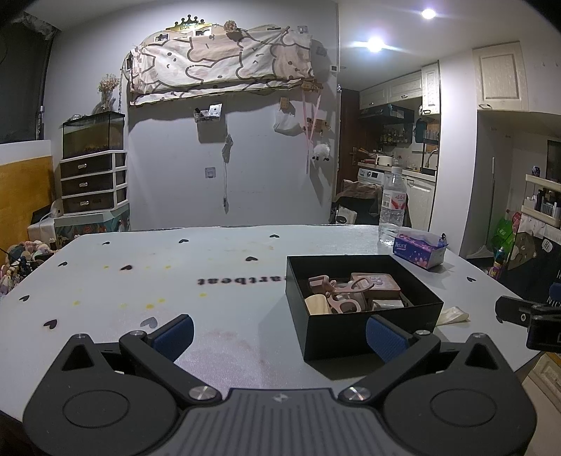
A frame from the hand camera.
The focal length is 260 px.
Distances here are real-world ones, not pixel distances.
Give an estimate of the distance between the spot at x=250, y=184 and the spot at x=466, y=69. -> About 1.80 m apart.
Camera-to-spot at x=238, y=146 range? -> The spot at x=238, y=146 sits about 1.23 m away.
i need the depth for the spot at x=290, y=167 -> 1.31 m or so.
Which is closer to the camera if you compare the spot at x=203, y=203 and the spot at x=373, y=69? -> The spot at x=203, y=203 sits closer.
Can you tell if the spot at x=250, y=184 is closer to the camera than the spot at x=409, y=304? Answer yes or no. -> No
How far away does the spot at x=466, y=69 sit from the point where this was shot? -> Approximately 1.15 m.
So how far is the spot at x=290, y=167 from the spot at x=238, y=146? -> The distance is about 0.28 m.
